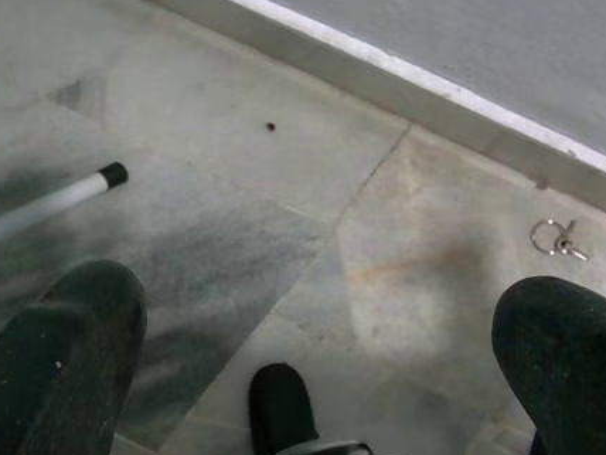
How far back from the lens is the surface at (186, 424)? (Unit: mm) Just the number.
=> 635
Where along the depth axis is the surface at (81, 135), counting from the camera? (Unit: mm) Just the number.
=> 707
what is distance between the surface at (360, 295) and the surface at (81, 135)
(Unit: mm) Just the number.
=> 393
Verify: the surface at (47, 343) has smaller depth from the camera than the surface at (360, 295). Answer yes or no.
=> yes
Now find how far the surface at (534, 148) is from the surface at (186, 424). (Unit: mm) Just the number.
=> 503
